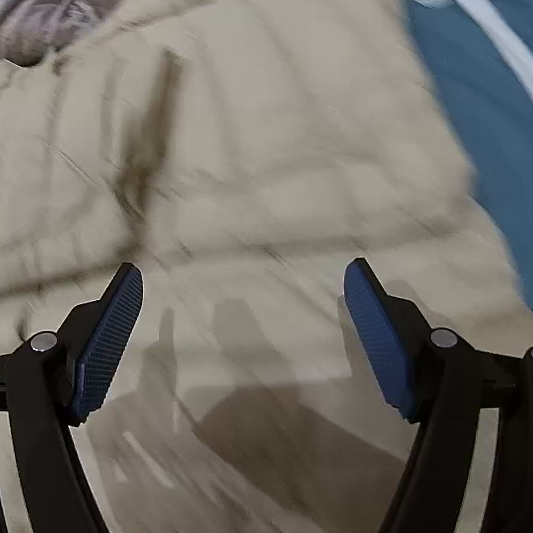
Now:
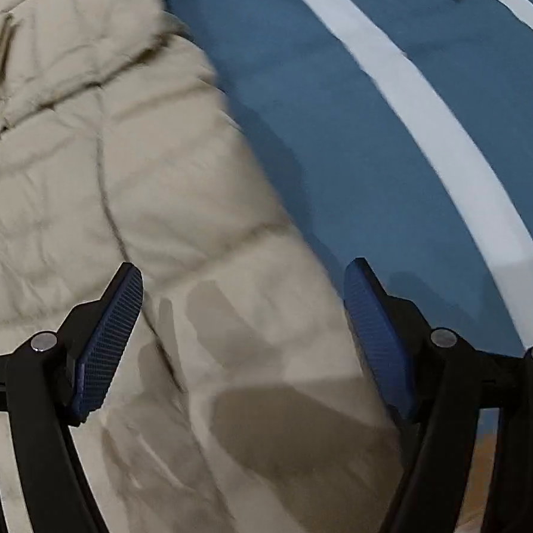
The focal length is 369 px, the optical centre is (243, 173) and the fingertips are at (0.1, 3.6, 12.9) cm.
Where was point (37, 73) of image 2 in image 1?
[237, 179]
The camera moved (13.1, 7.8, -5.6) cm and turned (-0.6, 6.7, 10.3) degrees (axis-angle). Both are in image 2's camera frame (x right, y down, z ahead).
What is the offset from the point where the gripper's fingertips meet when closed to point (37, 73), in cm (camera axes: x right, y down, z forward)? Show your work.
Match in image 1: (237, 179)
Lens distortion: too large to triangulate
Depth by eye ≈ 23.7 cm
Right of the camera ≈ -15.4 cm
Down from the camera ≈ -7.5 cm
Offset = (right, down, depth) - fingertips = (-15.4, -7.5, 23.7) - (0.1, 3.6, 12.9) = (-15.5, -11.1, 10.8) cm
Between the fingers? no
